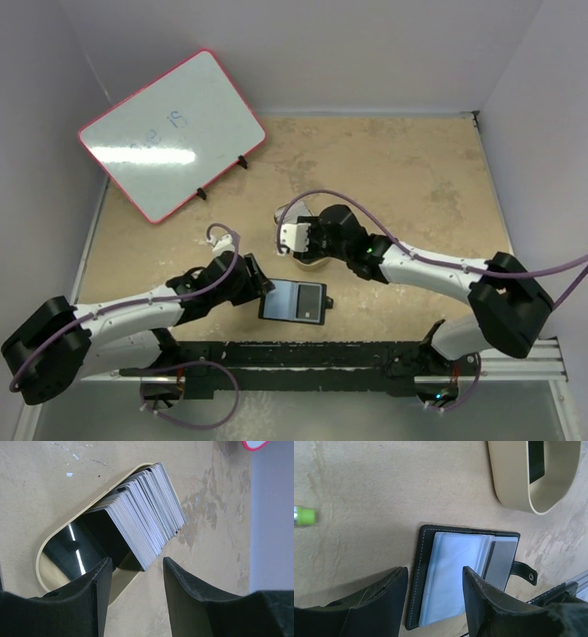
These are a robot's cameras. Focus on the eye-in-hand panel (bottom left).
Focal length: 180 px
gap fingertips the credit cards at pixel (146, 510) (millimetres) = 66
